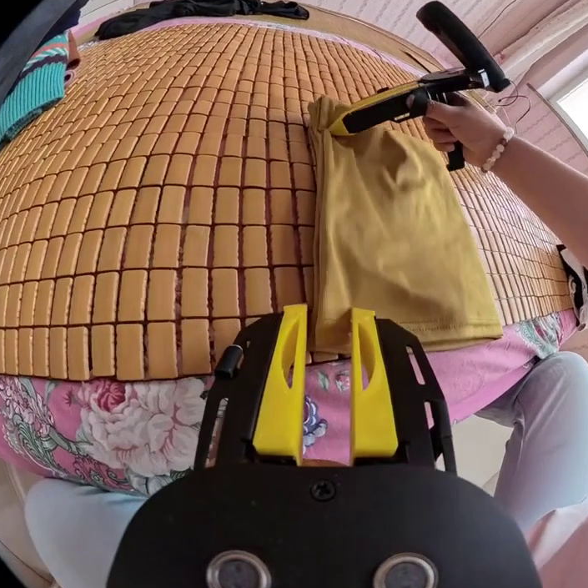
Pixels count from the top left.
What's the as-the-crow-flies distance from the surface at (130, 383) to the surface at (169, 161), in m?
0.197 meters
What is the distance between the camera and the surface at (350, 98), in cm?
32.3 centimeters
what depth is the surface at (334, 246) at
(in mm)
198 millimeters
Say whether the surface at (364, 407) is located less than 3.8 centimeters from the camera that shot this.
no
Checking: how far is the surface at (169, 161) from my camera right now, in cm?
19.6 centimeters
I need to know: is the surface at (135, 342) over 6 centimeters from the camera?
yes
